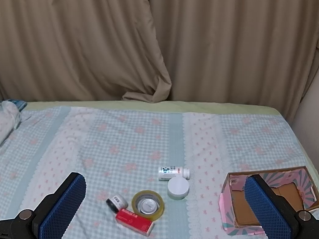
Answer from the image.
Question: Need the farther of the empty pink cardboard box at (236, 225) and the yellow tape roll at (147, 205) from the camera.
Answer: the yellow tape roll

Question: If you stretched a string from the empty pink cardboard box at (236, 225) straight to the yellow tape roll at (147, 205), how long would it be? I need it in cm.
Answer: about 27.3 centimeters

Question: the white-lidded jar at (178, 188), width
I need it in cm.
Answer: about 7.4 centimeters

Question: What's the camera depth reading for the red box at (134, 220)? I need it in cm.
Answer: about 49.2 centimeters

